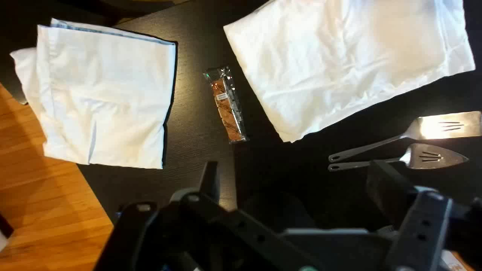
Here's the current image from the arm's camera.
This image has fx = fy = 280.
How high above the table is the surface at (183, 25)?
0.0 cm
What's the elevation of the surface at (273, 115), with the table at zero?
2.1 cm
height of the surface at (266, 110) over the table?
1.6 cm
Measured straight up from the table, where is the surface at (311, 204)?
0.0 cm
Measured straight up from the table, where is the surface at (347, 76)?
2.1 cm
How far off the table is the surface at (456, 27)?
1.9 cm
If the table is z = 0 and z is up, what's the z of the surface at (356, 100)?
2.8 cm
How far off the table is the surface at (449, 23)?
1.7 cm
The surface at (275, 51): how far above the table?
1.6 cm
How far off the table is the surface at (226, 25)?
1.9 cm
